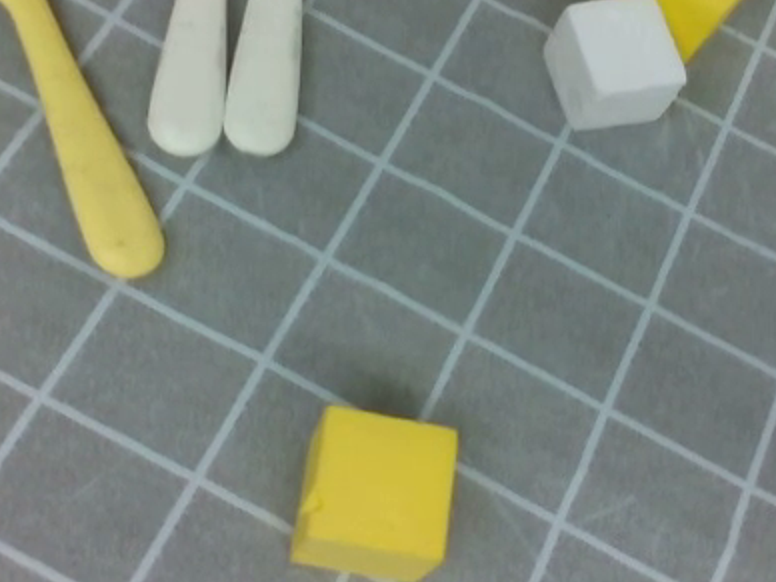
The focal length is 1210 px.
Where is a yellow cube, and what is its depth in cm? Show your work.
Position in the image: (373, 517)
Edges: (363, 573), (393, 418)
Span in pixels = √((393 - 363)² + (573 - 418)²) = 158 px
Real span ≈ 4.4 cm
Distance from the camera = focal length × real span / span in pixels = 1210 × 4.4 / 158 = 33.7 cm
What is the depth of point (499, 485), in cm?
35.8
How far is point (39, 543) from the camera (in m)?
0.324
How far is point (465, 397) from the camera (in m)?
0.367
